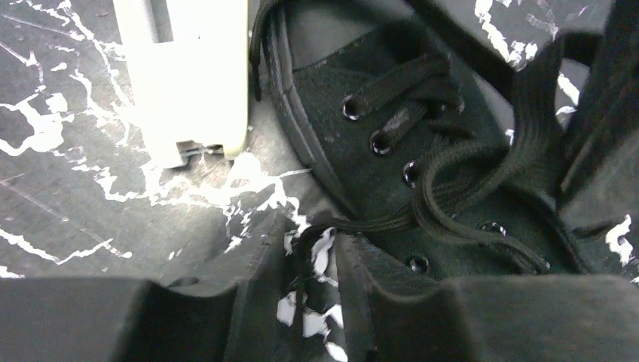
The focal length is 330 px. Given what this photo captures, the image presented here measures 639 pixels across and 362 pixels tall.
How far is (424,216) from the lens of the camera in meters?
0.102

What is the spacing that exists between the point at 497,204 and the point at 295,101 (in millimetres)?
80

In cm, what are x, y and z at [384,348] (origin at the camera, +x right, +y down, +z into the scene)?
(1.2, 2.8, 5.6)

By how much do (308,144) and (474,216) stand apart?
0.217 feet

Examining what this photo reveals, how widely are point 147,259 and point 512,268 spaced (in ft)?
0.467

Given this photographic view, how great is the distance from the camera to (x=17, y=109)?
0.132 m

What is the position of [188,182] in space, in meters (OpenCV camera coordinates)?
(-0.055, -0.001, 0.144)

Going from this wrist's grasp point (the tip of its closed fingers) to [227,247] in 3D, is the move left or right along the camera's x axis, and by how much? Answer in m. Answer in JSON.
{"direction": "left", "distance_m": 0.036}

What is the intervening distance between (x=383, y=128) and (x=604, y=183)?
6.2cm

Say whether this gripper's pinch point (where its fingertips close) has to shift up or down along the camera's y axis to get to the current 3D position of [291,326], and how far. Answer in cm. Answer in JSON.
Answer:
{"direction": "down", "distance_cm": 4.8}

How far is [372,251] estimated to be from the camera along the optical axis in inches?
3.97

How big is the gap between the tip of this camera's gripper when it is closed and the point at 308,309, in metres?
0.041

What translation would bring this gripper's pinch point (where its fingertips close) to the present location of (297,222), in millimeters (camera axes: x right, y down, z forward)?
(-5, 0, 4)

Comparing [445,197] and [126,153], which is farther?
[126,153]

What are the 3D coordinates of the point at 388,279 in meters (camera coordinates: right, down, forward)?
(0.018, 0.023, 0.079)

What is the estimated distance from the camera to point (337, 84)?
11.5cm

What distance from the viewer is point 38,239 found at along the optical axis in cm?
13.1

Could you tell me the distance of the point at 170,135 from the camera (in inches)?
4.70

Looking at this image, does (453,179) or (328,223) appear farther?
(328,223)

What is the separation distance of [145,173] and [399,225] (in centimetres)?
10.8

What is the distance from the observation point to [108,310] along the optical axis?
31 mm

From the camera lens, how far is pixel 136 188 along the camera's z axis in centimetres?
14.0

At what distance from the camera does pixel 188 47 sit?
0.396ft

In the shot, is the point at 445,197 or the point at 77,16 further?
the point at 77,16

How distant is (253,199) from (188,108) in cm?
4.9
